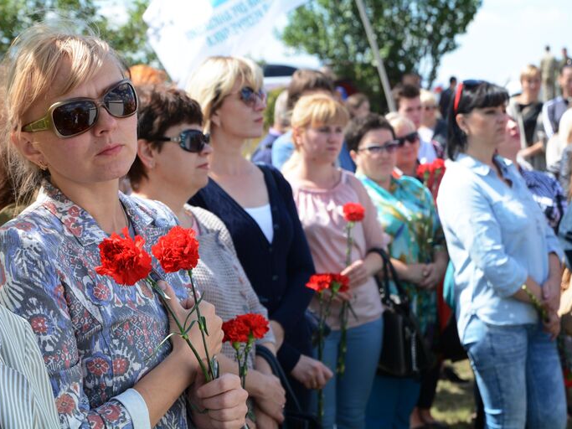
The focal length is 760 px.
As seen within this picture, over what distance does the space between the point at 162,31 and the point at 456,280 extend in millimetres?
2560

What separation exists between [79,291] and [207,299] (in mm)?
899

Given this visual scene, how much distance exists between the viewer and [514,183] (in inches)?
155

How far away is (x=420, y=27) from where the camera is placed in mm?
26860

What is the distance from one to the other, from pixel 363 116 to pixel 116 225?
126 inches

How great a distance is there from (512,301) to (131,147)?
7.55 feet

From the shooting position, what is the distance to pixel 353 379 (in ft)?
13.5

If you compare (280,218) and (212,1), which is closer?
(280,218)

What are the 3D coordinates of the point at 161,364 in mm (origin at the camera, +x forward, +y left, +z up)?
(1924, 314, -379)

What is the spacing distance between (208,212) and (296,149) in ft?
4.72

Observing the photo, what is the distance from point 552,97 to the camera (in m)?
12.1

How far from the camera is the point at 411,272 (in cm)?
460

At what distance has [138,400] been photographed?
181 centimetres

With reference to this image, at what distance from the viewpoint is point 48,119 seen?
194 cm

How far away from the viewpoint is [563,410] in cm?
370

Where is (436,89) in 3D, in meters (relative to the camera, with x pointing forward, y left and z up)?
(16.20, -3.22, 2.67)

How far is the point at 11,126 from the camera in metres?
2.05

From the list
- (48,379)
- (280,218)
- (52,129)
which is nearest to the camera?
(48,379)

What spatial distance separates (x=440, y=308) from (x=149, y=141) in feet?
8.15

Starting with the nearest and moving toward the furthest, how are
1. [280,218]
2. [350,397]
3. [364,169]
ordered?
[280,218] → [350,397] → [364,169]

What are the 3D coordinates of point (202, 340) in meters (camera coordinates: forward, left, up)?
(2.05, 0.22, -0.34)

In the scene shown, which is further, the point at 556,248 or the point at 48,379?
the point at 556,248
